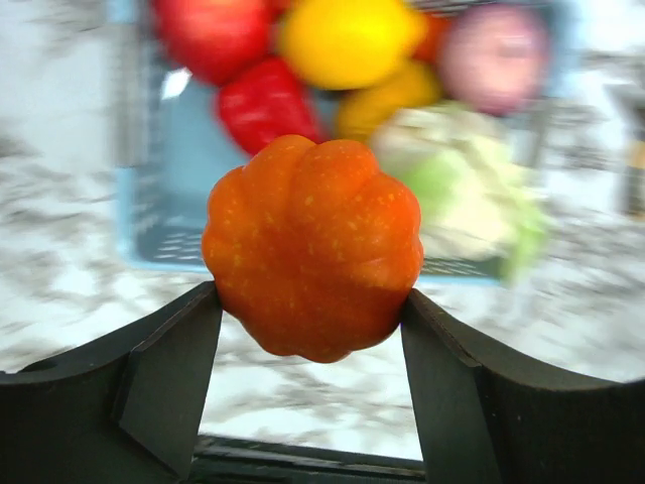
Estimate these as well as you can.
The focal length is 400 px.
Prompt: If I drew a straight line from the spot at pixel x=113, y=202 to the spot at pixel x=103, y=350, how long would it be?
A: 45.2 inches
B: 10.6 inches
C: 5.1 inches
D: 21.9 inches
Response: B: 10.6 inches

Prompt: At what distance from the camera does the spot at pixel x=479, y=351 appear?
A: 1.8 inches
B: 6.1 inches
C: 3.3 inches
D: 1.0 inches
Response: C: 3.3 inches

Prompt: Could you estimate how far the spot at pixel x=103, y=350 is from the camera?
A: 2.3 inches
B: 3.3 inches
C: 1.6 inches
D: 1.1 inches
Response: B: 3.3 inches

Prompt: Range to the spot at pixel x=493, y=162?
A: 4.4 inches
B: 17.6 inches
C: 8.8 inches
Response: C: 8.8 inches

Prompt: Give me the difference in range between the spot at pixel x=163, y=88 and the spot at pixel x=357, y=56, the first being farther.
A: 2.2 inches
B: 4.6 inches
Response: A: 2.2 inches

Prompt: Depth estimate for the spot at pixel x=113, y=202, please.
A: 12.4 inches
B: 5.9 inches
Response: A: 12.4 inches

Prompt: How far does the camera sit from the spot at pixel x=105, y=117?
A: 8.1 inches
B: 11.7 inches
C: 5.7 inches
Response: B: 11.7 inches

